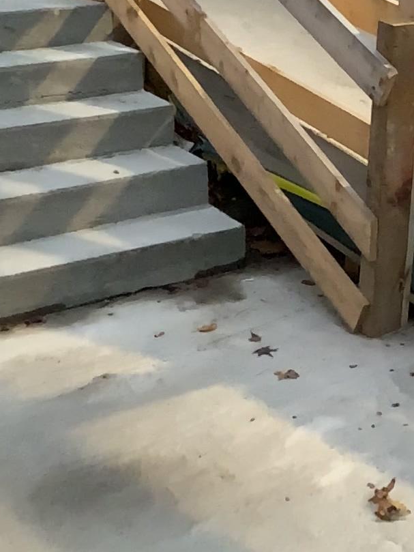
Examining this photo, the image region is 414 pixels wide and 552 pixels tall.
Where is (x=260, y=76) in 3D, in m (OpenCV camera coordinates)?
(0.18, -0.69, 3.76)

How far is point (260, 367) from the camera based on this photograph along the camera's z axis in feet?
10.8

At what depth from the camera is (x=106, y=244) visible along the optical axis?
3812 millimetres

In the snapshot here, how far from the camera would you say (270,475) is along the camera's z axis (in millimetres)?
2758

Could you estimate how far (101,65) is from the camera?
14.6ft

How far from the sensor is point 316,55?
4.36 m

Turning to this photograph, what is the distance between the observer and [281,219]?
12.1 ft

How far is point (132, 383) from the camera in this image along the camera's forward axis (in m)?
3.23

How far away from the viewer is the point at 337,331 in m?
3.45

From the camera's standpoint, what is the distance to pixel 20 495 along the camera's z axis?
9.00 ft
